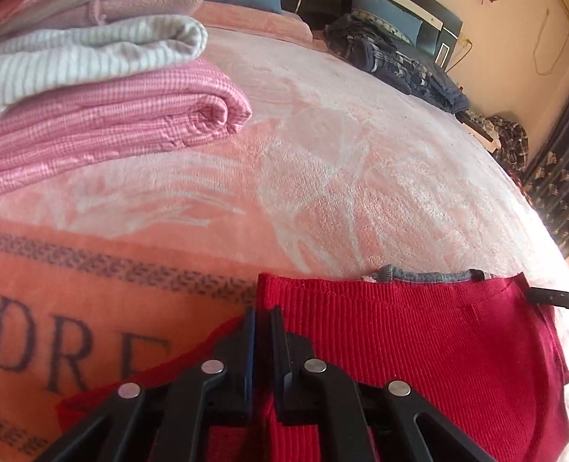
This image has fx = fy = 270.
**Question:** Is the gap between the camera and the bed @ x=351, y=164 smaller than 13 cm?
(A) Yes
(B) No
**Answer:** (B) No

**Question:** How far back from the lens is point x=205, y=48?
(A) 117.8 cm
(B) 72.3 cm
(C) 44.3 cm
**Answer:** (C) 44.3 cm

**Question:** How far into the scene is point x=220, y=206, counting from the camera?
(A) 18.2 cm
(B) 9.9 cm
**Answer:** (A) 18.2 cm

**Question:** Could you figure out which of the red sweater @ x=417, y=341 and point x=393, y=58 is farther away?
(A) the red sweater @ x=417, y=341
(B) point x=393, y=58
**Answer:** (B) point x=393, y=58

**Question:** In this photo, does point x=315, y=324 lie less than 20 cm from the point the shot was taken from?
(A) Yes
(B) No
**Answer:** (A) Yes

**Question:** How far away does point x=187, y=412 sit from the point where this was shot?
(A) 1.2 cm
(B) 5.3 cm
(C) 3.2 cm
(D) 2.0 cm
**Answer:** (B) 5.3 cm

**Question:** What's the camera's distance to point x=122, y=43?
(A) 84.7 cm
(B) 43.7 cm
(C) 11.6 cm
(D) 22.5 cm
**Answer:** (C) 11.6 cm

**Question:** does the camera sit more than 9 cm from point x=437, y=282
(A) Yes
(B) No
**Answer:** (A) Yes

